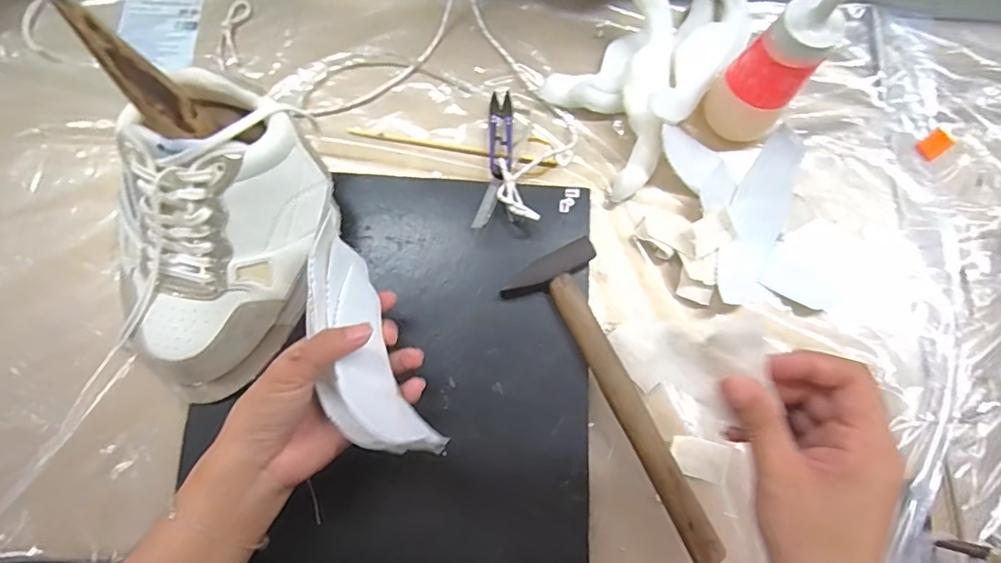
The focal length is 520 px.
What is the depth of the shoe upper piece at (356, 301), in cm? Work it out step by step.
Opposite edges: (325, 204), (442, 452)
Physical size ≈ 17.4 cm
Size in pixels = √((442 − 325)² + (452 − 204)²) = 274 px
Distance = focal length × physical size ÷ size in pixels = 520 × 17.4 ÷ 274 = 33.0 cm
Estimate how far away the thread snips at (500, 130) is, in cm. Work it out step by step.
Opposite edges: (495, 92), (495, 179)
Physical size ≈ 7.8 cm
Size in pixels = 179 − 92 = 87 px
Distance = focal length × physical size ÷ size in pixels = 520 × 7.8 ÷ 87 = 46.6 cm
